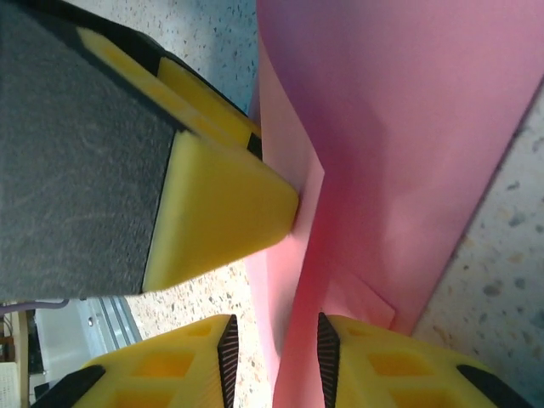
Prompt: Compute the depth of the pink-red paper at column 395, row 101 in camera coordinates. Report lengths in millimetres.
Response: Somewhere near 90 mm.

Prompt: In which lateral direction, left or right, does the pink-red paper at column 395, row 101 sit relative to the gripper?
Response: Easy: right.

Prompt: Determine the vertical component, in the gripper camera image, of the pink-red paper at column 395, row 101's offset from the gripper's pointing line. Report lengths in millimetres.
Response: Target offset 58 mm up.

